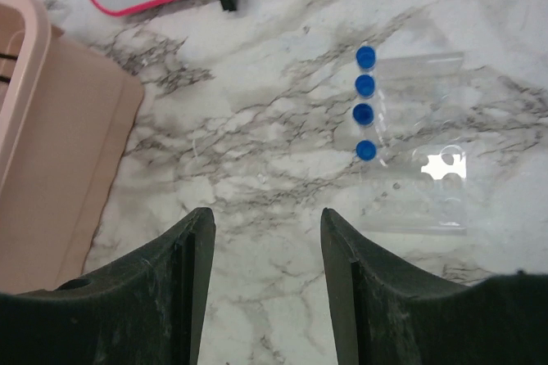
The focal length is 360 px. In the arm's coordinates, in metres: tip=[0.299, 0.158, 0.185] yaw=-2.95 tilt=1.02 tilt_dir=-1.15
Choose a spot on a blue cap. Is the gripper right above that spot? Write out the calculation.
Blue cap: at (364, 147)
Going straight down, the gripper lands at: (343, 212)
Gap right in the picture ≈ 0.030 m
Gap up in the picture ≈ 0.041 m
Picture right, in the arm's axes = (cos(yaw), sin(yaw)) = (cos(-2.95), sin(-2.95)) = (-0.982, -0.190)
Picture up, in the arm's axes = (-sin(yaw), cos(yaw)) = (0.190, -0.982)
Move = gap right × picture right + gap up × picture up = 0.030 × (-0.982, -0.190) + 0.041 × (0.190, -0.982) = (-0.022, -0.046) m
Target = tip + move = (0.299, 0.158) + (-0.022, -0.046) = (0.277, 0.112) m
Length of the move = √((-0.022)² + (-0.046)²) = 0.051 m
Lined up (within 0.02 m)? 0.051 ≥ 0.02, so no
